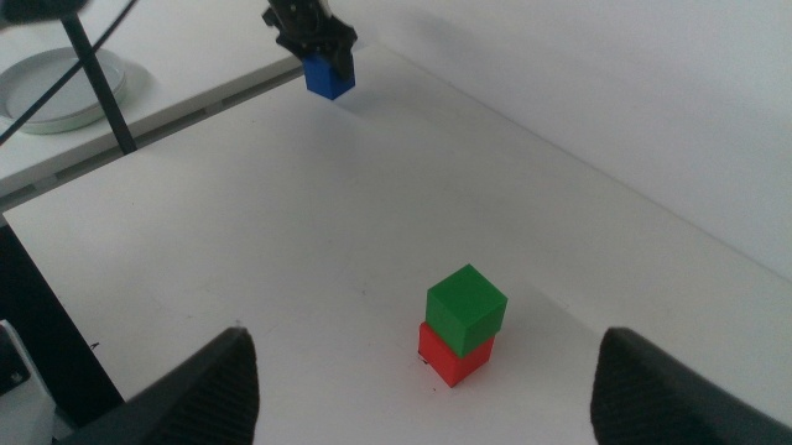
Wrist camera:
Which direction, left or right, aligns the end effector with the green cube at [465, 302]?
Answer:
right
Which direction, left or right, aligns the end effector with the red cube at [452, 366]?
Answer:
right
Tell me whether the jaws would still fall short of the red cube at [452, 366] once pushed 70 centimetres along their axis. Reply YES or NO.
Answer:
NO
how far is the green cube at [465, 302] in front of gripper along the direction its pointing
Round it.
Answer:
32 centimetres
